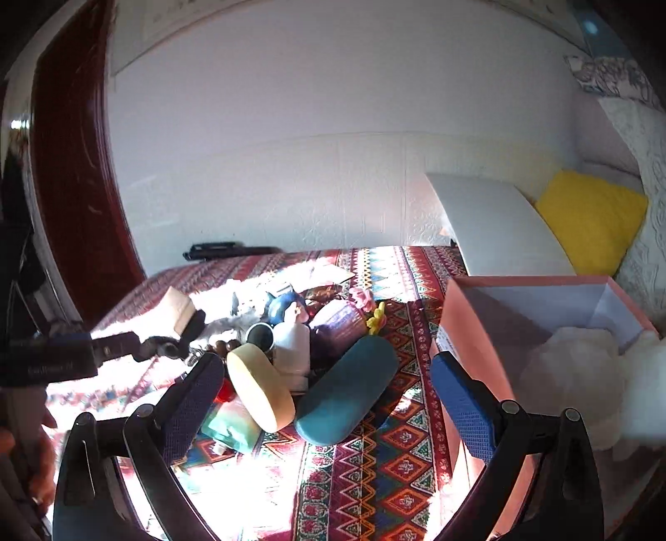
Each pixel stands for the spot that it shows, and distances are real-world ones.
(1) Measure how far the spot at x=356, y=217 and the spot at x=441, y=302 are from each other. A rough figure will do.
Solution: 376 mm
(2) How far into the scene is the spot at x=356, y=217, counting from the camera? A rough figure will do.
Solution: 721 mm
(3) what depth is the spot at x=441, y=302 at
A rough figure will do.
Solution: 452 mm
